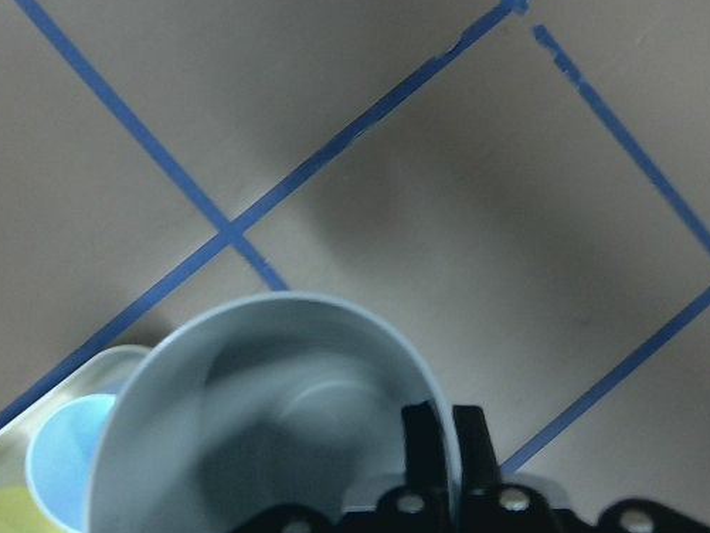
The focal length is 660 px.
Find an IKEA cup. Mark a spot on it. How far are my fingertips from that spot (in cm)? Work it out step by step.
Where the fingertips would meet: at (442, 446), depth ≈ 16.0 cm
IKEA cup: at (267, 406), depth ≈ 21.0 cm
Ahead = object depth - fingertip depth = 21.0 - 16.0 = 5.0 cm
Right of the fingertips ≈ -5.3 cm
Down from the fingertips ≈ 0.5 cm
Distance = sqrt(ahead^2 + right^2 + down^2) = sqrt(5.0^2 + (-5.3)^2 + 0.5^2) = 7.3 cm
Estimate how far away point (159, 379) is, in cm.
16.4
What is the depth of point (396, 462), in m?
0.21
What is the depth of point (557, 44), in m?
0.43
